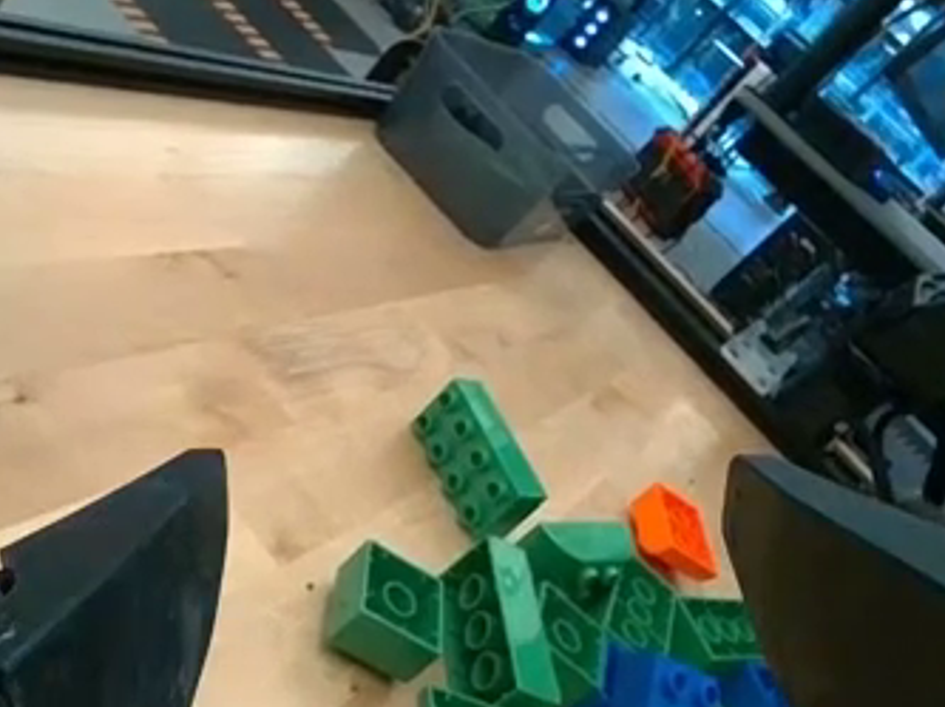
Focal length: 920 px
Question: From the camera's perspective, does the hand sit right or left of the orange block at (x=668, y=521)?
Answer: Left

Question: On screen, must the orange block at (x=668, y=521) move down or up to reach the blue block at (x=659, y=694)?
Answer: Down

Question: If the goal is to move the gripper away from the blue block at (x=659, y=694), is the correct sideways direction left or right?
Answer: Left

Question: Is advancing the gripper 9 centimetres too little to take its fingertips up to the blue block at (x=659, y=694)?
Answer: Yes

